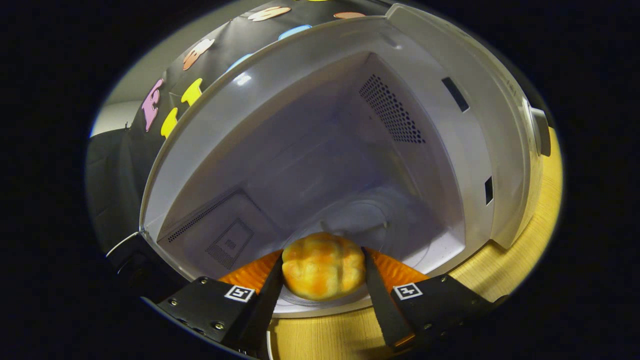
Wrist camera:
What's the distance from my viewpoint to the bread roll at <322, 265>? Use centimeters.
About 10.1 centimeters
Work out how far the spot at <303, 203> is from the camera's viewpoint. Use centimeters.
About 33.2 centimeters
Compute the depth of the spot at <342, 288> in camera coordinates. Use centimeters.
About 9.5 centimeters
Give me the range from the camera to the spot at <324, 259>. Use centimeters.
About 10.4 centimeters
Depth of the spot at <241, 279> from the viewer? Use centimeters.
About 7.8 centimeters
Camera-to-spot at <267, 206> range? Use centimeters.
About 33.7 centimeters
